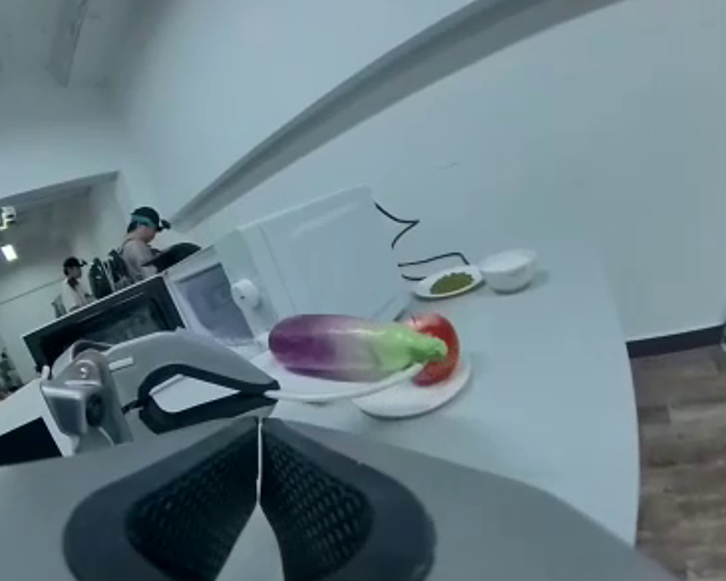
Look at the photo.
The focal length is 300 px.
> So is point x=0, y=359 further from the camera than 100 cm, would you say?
Yes.
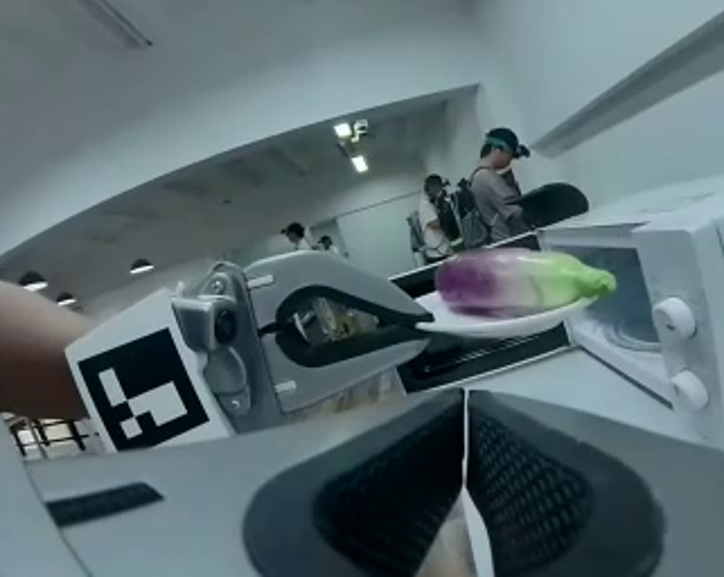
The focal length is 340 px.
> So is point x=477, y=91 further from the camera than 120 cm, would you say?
Yes.
